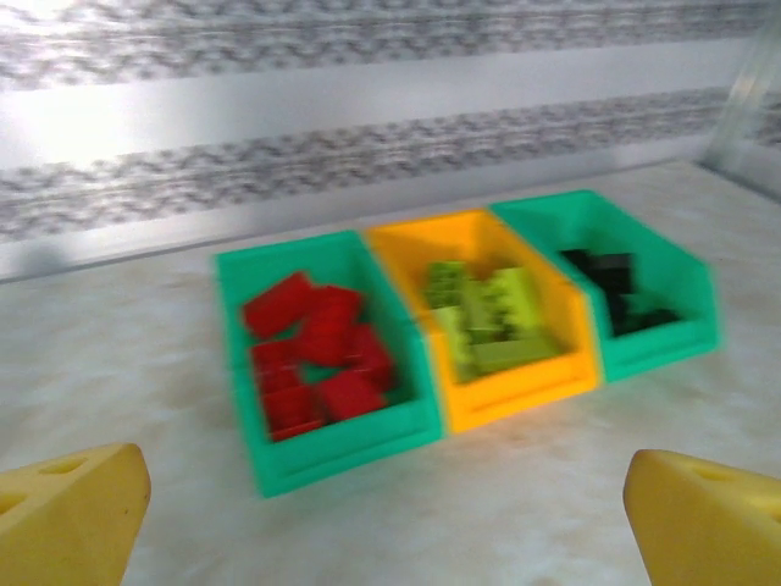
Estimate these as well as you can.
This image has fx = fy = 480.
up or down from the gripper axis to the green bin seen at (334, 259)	down
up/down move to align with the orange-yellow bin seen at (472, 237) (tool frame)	down 7.3 centimetres
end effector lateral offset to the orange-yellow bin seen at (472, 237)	right 8.0 centimetres
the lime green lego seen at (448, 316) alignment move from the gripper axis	right 4.4 centimetres; down 8.8 centimetres
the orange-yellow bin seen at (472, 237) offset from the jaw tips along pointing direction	35.2 centimetres
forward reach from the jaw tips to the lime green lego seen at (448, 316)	22.7 centimetres
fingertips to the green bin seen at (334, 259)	31.6 centimetres
